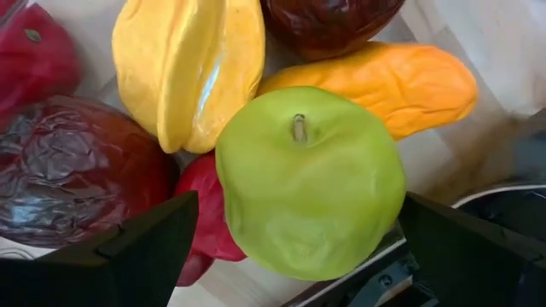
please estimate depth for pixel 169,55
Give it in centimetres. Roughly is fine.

11

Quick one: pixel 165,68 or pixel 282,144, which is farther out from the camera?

pixel 165,68

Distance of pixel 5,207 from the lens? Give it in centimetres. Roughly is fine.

12

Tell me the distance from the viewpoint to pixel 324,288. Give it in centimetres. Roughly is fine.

22

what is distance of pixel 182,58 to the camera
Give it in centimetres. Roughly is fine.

11

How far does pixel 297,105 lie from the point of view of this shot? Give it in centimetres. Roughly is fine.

9

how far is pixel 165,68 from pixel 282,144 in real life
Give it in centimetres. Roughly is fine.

6

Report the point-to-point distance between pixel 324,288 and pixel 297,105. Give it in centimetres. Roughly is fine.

18

